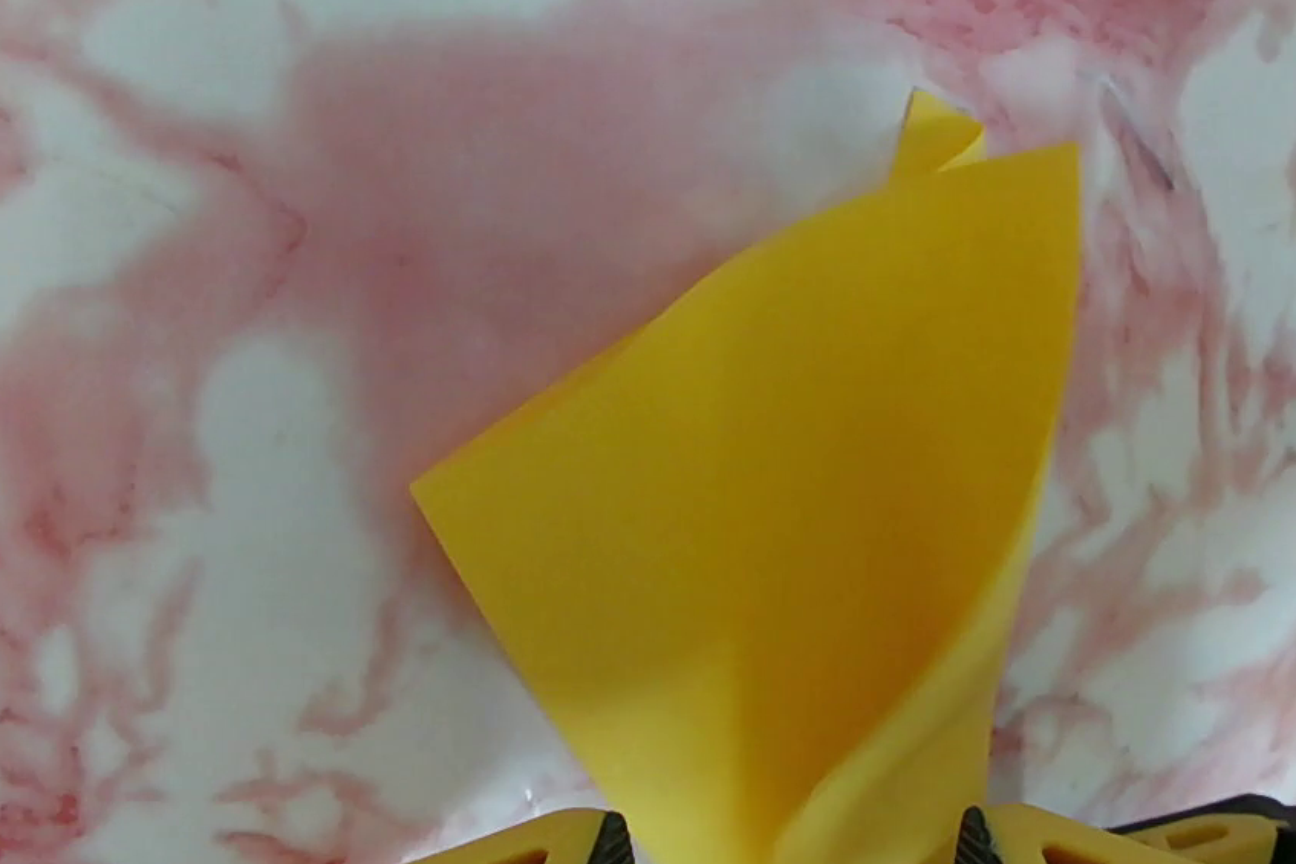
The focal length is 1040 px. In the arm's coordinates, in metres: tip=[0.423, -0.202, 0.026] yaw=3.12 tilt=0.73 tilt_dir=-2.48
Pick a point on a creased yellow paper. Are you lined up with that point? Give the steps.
Creased yellow paper: pixel (744, 551)
Spot straight below the gripper: (624, 745)
Gap right in the picture: about 0.015 m
Gap up in the picture: about 0.021 m
Picture right, in the arm's axes = (cos(yaw), sin(yaw)) = (cos(3.12), sin(3.12)) = (-1.000, 0.022)
Picture up, in the arm's axes = (-sin(yaw), cos(yaw)) = (-0.022, -1.000)
Move = gap right * picture right + gap up * picture up = 0.015 * (-1.000, 0.022) + 0.021 * (-0.022, -1.000) = (-0.015, -0.021) m
Goal = tip + move = (0.423, -0.202) + (-0.015, -0.021) = (0.408, -0.223) m
Length of the move = sqrt((-0.015)^2 + (-0.021)^2) = 0.026 m
Lined up (within 0.02 m)? 0.026 >= 0.02, so no
